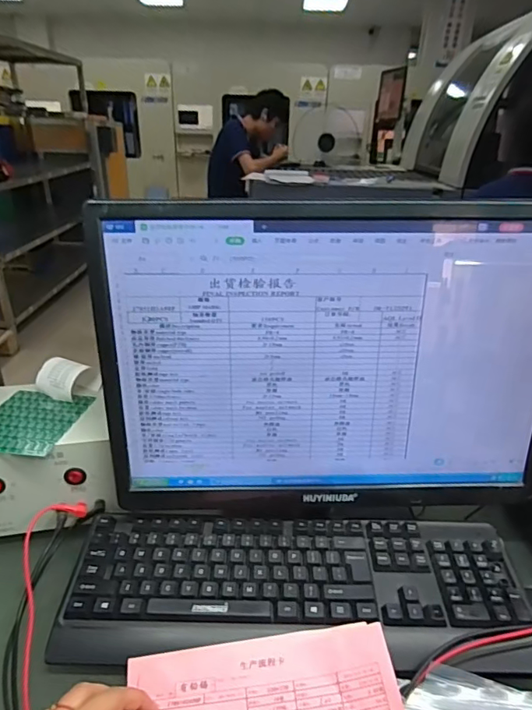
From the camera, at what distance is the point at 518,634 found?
0.41 m

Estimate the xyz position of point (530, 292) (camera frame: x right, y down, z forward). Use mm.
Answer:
(240, -54, 462)

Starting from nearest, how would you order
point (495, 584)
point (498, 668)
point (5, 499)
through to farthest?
point (498, 668), point (495, 584), point (5, 499)

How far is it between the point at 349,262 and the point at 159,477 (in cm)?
27.9

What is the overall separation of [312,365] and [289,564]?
0.20 metres

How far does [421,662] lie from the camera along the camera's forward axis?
0.39 meters

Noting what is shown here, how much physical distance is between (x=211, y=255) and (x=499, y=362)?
11.43 inches

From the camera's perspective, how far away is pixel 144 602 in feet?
1.40

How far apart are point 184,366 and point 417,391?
22.7 cm

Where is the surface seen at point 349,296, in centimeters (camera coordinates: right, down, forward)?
(7.5, -5.0, 45.8)

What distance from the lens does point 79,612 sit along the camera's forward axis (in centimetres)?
42.0

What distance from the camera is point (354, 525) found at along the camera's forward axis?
510mm

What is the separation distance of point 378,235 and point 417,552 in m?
0.31

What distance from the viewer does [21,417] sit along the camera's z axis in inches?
21.60

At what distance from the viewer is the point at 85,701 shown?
324 millimetres

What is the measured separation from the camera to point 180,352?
1.538ft

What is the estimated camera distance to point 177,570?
45.8 cm

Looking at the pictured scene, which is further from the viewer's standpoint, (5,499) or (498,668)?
(5,499)

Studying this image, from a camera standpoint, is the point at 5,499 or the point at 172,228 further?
the point at 5,499

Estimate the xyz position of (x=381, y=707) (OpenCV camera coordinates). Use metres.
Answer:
(0.088, 0.270, 0.349)

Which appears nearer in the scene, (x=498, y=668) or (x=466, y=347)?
(x=498, y=668)

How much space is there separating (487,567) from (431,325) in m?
0.24

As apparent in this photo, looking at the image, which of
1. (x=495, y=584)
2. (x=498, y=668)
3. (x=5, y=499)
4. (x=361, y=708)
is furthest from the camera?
(x=5, y=499)
